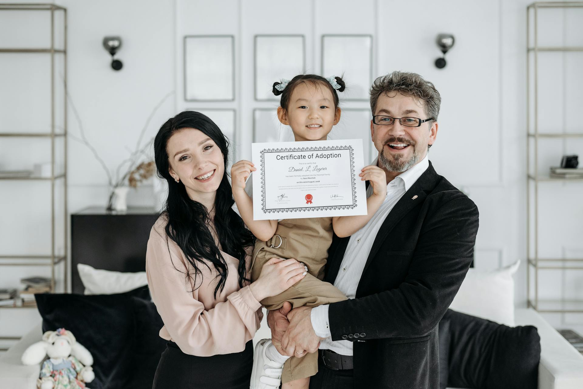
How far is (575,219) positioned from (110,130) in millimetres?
3758

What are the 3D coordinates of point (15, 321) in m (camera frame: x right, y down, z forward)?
(-2.23, 1.03, 4.25)

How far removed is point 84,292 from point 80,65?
179 centimetres

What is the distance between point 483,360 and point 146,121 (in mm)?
2954

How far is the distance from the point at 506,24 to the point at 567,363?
264cm

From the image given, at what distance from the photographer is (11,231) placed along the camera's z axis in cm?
418

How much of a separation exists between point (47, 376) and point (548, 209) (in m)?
3.71

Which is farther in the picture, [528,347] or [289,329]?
[528,347]

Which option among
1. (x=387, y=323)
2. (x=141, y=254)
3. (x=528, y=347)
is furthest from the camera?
(x=141, y=254)

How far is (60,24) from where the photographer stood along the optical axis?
411cm

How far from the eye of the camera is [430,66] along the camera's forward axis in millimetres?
4090

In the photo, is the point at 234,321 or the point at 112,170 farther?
the point at 112,170

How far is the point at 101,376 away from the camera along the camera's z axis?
279 centimetres

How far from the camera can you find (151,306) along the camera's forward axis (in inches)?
114

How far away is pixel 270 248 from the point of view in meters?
1.85

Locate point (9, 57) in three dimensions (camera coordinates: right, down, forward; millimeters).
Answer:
(-2193, -1064, 4082)

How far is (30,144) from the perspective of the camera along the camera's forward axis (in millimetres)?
4129

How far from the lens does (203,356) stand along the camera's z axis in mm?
1735

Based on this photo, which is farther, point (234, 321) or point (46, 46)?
point (46, 46)

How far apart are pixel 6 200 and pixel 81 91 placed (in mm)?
1051

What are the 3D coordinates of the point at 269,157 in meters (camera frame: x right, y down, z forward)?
(-0.07, -0.13, 1.78)

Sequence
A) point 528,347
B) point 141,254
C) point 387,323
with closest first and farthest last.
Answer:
point 387,323, point 528,347, point 141,254

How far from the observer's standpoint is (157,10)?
4098mm
